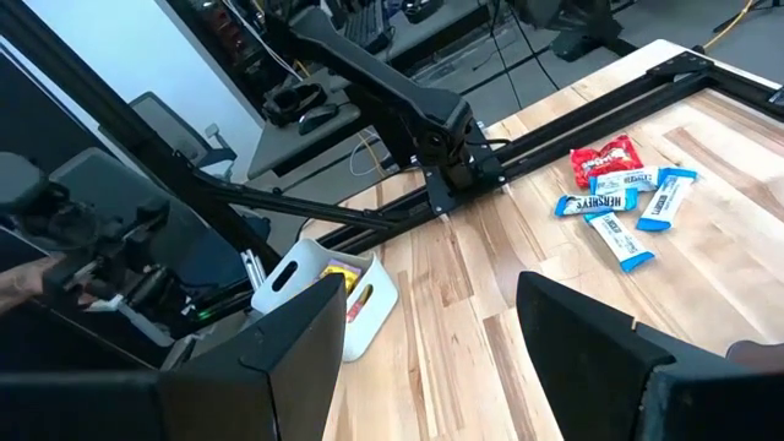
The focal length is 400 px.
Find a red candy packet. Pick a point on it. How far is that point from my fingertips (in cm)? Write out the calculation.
Where the fingertips would meet: at (438, 287), depth ≈ 10.9 cm
Red candy packet: at (616, 158), depth ≈ 53.9 cm
Forward = object depth − fingertip depth = 53.9 − 10.9 = 43.0 cm
Right of the fingertips ≈ 28.5 cm
Down from the fingertips ≈ -10.2 cm
Distance = √(forward² + right² + down²) = √(43.0² + 28.5² + (-10.2)²) = 52.6 cm
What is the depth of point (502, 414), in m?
0.387
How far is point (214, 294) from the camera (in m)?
0.790
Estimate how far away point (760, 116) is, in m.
0.480
